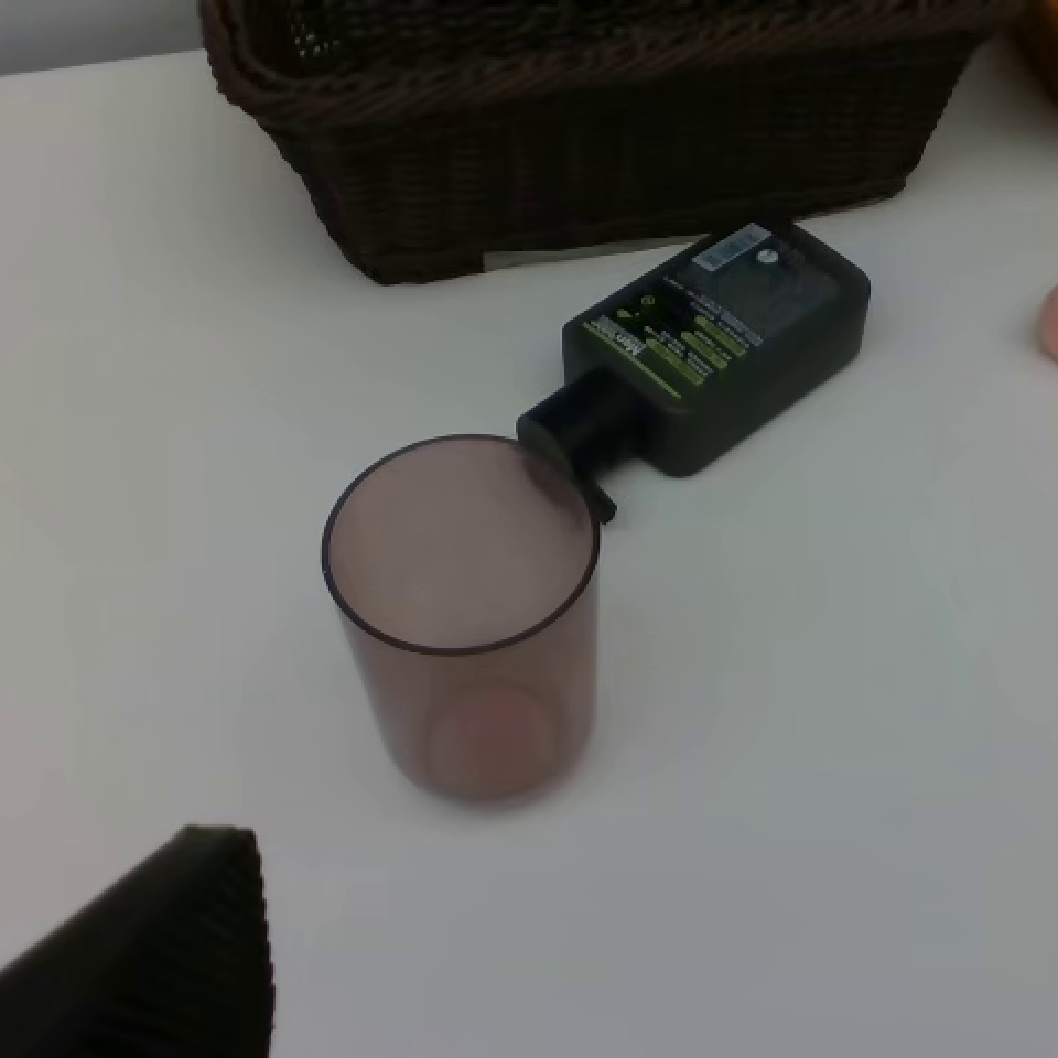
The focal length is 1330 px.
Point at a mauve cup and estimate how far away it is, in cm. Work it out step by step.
Position in the image: (463, 620)
Edges: (453, 798), (466, 434)
Span in the image = √((466 - 453)² + (798 - 434)²) = 364 px
Actual span ≈ 10.5 cm
Depth = focal length · actual span / span in the image = 1330 · 10.5 / 364 = 38.4 cm
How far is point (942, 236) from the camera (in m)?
0.556
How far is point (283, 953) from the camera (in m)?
0.367
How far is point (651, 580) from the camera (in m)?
0.446
